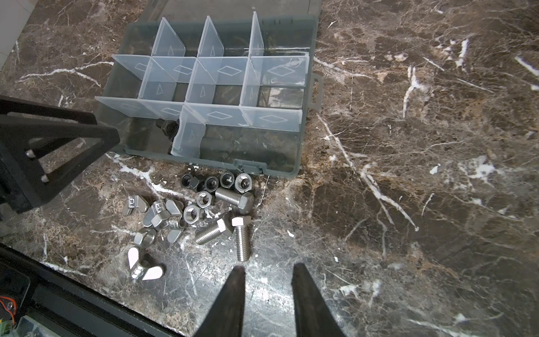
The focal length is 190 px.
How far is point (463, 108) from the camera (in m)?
0.227
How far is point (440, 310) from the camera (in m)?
0.190
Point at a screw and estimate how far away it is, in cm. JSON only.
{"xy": [242, 200], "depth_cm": 23.0}
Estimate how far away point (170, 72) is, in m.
0.290
